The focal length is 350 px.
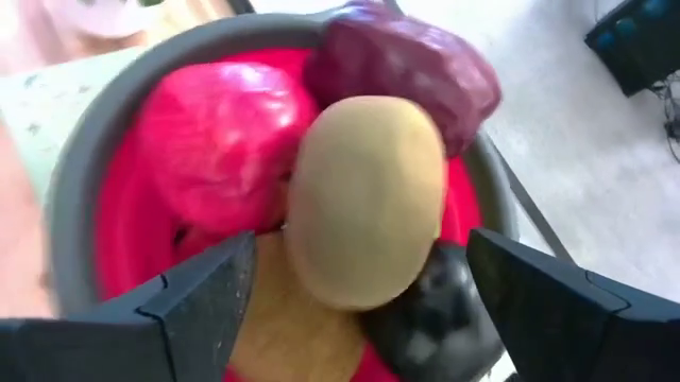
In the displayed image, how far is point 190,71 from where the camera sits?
0.439ft

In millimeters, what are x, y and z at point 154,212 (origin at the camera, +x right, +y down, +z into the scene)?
(-84, 11, 159)

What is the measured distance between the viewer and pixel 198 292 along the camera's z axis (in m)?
0.070

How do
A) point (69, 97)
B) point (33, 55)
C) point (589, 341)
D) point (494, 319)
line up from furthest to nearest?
point (33, 55), point (69, 97), point (494, 319), point (589, 341)

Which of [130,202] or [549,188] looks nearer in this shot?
[130,202]

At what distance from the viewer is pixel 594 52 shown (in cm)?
213.9

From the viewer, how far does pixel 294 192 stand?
0.115 meters

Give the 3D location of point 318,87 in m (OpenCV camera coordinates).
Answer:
(-0.008, -0.042, 0.145)

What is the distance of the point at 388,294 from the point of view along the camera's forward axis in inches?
4.34

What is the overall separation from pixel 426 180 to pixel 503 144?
5.768 ft

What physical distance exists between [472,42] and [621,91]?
1.046 metres

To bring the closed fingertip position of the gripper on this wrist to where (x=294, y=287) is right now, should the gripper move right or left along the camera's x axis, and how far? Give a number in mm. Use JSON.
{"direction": "left", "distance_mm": 27}

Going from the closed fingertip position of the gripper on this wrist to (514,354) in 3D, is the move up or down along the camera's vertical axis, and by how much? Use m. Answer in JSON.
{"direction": "down", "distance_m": 0.023}

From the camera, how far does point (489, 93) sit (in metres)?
0.137

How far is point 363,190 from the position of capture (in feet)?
0.330

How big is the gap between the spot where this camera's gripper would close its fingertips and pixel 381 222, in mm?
12

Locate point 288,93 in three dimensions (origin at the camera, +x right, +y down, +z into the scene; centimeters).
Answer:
(-1.9, -3.6, 13.4)

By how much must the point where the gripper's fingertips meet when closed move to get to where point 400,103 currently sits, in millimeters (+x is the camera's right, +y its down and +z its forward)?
(9, -45, 0)

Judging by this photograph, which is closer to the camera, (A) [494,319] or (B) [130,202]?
(A) [494,319]

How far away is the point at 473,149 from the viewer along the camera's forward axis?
18.9cm

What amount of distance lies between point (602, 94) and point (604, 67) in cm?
22.9

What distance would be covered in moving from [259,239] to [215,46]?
0.095m

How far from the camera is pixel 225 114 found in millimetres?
123

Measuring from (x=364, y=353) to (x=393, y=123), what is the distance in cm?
9.1

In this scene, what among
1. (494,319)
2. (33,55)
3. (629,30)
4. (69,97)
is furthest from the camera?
(629,30)

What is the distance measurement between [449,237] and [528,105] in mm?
1941
